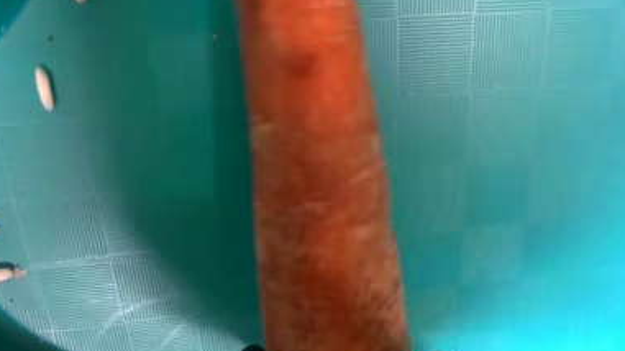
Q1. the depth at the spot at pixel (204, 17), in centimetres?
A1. ~8.1 cm

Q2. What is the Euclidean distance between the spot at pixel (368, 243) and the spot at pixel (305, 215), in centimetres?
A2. ~1.0 cm

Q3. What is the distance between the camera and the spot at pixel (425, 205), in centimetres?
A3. ~9.5 cm

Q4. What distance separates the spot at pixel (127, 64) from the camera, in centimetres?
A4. ~8.2 cm

